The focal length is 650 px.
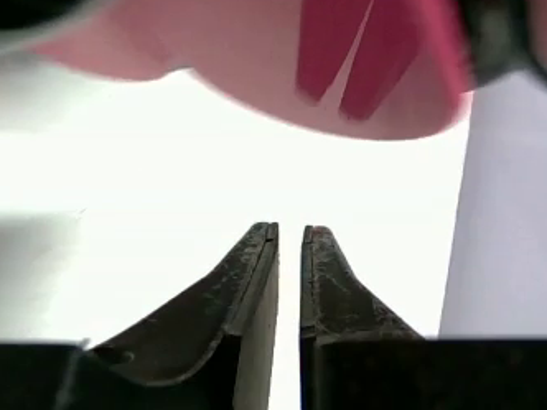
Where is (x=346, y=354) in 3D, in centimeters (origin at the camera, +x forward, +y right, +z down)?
(3.5, 0.4, 0.8)

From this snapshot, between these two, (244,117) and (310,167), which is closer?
(244,117)

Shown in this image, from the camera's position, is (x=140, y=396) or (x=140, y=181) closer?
(x=140, y=396)

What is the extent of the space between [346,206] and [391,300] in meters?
0.156

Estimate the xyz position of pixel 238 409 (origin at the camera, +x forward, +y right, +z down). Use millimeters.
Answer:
(63, -3, 19)

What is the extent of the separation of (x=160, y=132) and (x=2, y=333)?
3.20 inches

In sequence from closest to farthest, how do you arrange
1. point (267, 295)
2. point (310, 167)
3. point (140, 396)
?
point (140, 396)
point (267, 295)
point (310, 167)

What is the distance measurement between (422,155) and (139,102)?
0.367 metres

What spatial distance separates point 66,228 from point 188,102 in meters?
0.067

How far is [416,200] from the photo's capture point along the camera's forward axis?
543 millimetres

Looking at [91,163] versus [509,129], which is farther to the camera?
[509,129]

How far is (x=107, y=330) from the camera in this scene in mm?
218

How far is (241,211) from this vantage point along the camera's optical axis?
0.927ft

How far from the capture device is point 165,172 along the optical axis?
0.758 ft

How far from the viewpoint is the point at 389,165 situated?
0.460 metres

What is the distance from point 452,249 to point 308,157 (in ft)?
1.532

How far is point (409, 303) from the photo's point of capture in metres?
0.583

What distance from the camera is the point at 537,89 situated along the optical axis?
71.1cm

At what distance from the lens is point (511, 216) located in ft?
2.385

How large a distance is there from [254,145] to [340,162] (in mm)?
104

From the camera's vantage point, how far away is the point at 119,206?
21.3cm

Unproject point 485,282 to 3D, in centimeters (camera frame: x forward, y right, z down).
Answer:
(74.2, 24.5, 9.0)

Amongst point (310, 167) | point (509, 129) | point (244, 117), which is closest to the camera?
point (244, 117)
